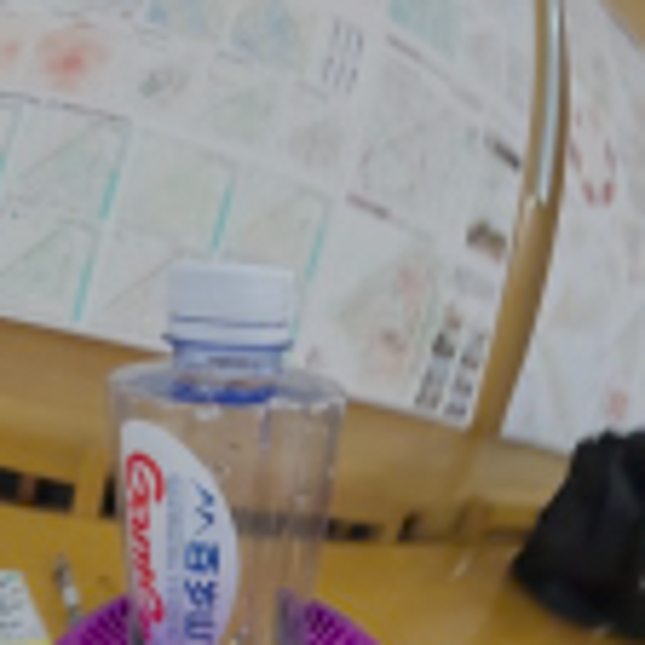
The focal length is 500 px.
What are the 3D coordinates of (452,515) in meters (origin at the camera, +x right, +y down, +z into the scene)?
(0.240, 0.324, 0.823)

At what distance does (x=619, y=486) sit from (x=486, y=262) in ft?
1.242

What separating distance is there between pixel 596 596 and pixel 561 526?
0.423 ft

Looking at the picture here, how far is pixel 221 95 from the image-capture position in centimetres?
52.3

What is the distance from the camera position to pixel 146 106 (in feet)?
1.596

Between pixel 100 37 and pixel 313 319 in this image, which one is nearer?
pixel 100 37

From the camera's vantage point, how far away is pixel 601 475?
59.9 cm

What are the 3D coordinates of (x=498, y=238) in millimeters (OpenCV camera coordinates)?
(279, -136, 752)

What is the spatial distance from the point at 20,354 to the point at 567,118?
38.50 inches

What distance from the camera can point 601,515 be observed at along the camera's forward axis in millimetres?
575

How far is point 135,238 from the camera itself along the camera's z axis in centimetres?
49.9

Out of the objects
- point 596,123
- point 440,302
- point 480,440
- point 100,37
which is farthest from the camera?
point 596,123

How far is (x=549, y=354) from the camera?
868 mm

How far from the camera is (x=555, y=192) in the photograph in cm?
81.9

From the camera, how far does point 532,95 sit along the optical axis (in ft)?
2.569

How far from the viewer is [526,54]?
77.2 centimetres

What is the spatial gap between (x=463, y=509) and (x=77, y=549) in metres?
0.663

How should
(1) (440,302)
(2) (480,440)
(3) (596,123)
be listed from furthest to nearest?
1. (3) (596,123)
2. (2) (480,440)
3. (1) (440,302)

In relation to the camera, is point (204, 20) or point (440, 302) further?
point (440, 302)

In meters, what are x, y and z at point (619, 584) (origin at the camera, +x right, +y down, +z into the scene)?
(0.443, 0.329, 0.538)

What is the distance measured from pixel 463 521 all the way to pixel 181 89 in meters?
0.796

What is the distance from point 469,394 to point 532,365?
16.6 cm

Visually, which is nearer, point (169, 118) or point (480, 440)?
point (169, 118)
